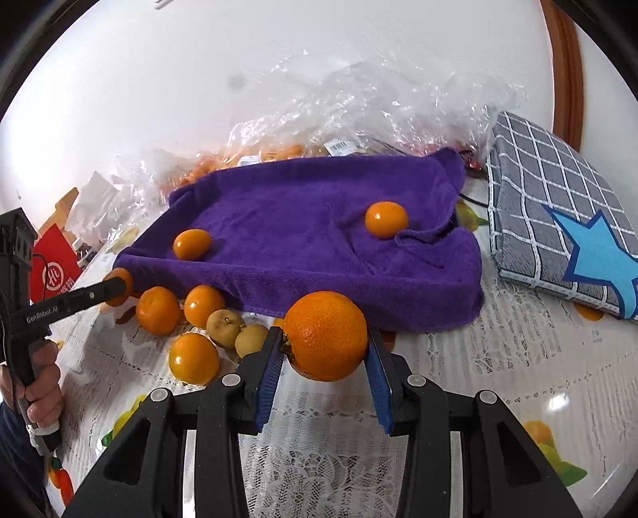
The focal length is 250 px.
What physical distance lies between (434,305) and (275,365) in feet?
0.291

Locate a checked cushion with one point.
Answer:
(558, 207)

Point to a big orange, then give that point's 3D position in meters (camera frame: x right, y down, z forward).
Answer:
(326, 336), at (0.001, 0.027, 0.101)

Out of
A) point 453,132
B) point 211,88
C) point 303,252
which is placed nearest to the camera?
point 303,252

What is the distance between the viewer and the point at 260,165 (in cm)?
31.9

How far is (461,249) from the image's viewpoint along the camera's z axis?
0.140 metres

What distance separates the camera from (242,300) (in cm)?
16.9

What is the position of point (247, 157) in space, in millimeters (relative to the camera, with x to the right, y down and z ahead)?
(-130, -194, 375)

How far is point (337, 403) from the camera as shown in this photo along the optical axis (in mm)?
120

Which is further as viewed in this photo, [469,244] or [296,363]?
[469,244]

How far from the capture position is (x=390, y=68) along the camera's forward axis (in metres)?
0.219

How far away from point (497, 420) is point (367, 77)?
0.425 m

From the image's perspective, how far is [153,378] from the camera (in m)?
0.141

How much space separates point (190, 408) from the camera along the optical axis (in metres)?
0.064

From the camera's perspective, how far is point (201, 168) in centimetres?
40.4

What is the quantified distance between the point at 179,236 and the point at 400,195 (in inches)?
9.35

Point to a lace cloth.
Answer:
[499,359]

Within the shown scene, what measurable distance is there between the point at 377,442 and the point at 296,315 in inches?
3.06

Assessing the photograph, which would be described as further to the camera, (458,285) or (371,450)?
(458,285)

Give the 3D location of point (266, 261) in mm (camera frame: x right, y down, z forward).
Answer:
(-49, -8, 210)
